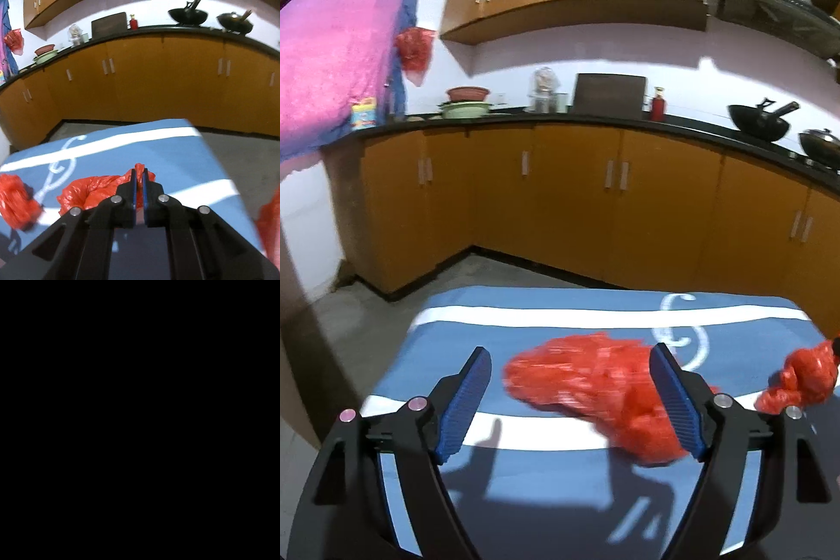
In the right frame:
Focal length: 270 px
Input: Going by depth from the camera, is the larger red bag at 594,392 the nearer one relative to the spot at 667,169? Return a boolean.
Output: True
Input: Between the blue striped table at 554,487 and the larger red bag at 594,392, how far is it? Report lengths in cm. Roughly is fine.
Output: 7 centimeters
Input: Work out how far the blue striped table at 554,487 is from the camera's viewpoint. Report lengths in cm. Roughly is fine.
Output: 13 centimeters
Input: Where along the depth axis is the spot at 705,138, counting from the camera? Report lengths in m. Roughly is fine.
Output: 0.73 meters
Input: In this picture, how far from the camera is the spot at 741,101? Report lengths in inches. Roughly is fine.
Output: 37 inches
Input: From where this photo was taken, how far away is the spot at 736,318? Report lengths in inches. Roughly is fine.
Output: 11 inches
